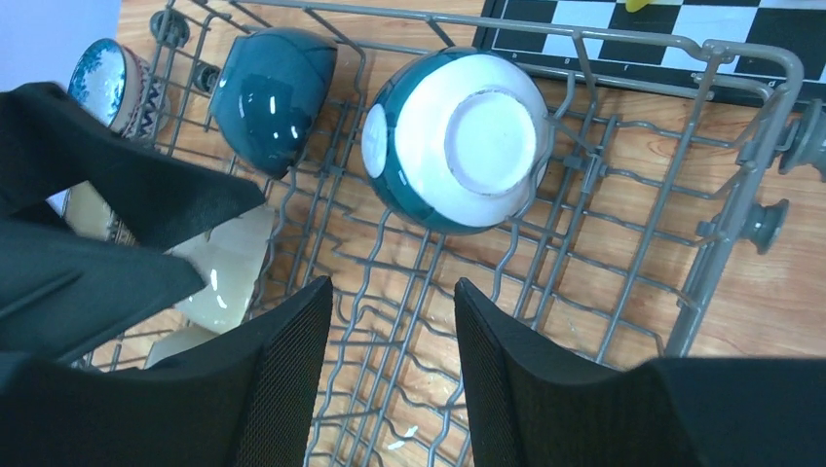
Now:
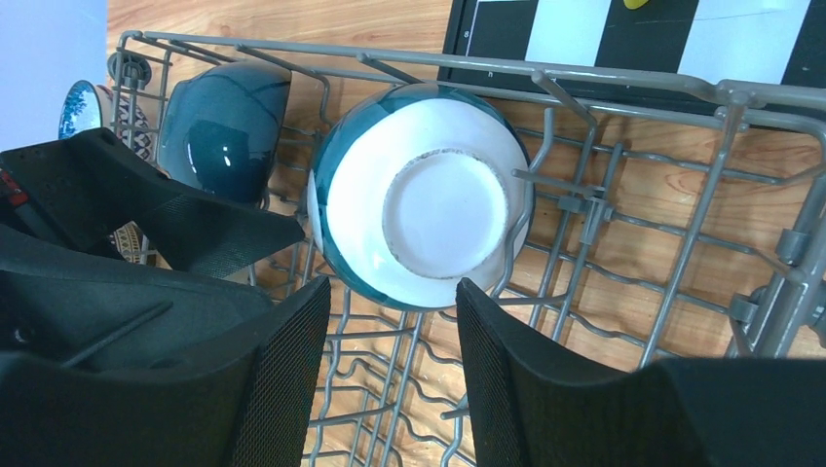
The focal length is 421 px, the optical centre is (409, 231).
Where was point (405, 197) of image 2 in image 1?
[462, 123]
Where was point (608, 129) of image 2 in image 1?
[605, 106]
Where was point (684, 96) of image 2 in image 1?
[667, 75]
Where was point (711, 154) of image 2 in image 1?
[683, 125]
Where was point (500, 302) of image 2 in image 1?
[508, 243]
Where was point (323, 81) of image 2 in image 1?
[361, 54]
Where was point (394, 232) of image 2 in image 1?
[452, 150]
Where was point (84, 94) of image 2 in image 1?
[102, 53]
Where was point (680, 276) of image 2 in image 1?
[657, 219]
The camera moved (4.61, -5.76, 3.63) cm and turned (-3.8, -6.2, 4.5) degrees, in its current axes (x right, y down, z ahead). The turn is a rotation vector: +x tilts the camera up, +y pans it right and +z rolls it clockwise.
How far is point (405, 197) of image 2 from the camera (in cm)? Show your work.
In image 1: (462, 123)
Lens distortion: small
With the camera's turn undone = (462, 123) rotated by (3.8, 6.2, -4.5) degrees = (500, 84)
Shift in y = 84 - 197 = -113 px
Pixels from centre = 84 - 231 = -147 px
Depth = (focal length × move down - pixels from centre × move ahead) / shift = (421 × (-5.76) - (-147) × 3.63) / (-113) = (-2424.96 - (-533.61)) / (-113) = -1891.35 / (-113) = 16.7 cm
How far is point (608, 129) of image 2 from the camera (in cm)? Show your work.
In image 1: (605, 106)
Lens distortion: small
With the camera's turn undone = (605, 106) rotated by (3.8, 6.2, -4.5) degrees = (657, 48)
Shift in y = 48 - 129 = -81 px
Pixels from centre = 48 - 231 = -183 px
Depth = (focal length × move down - pixels from centre × move ahead) / shift = (421 × (-5.76) - (-183) × 3.63) / (-81) = (-2424.96 - (-664.29)) / (-81) = -1760.67 / (-81) = 21.7 cm
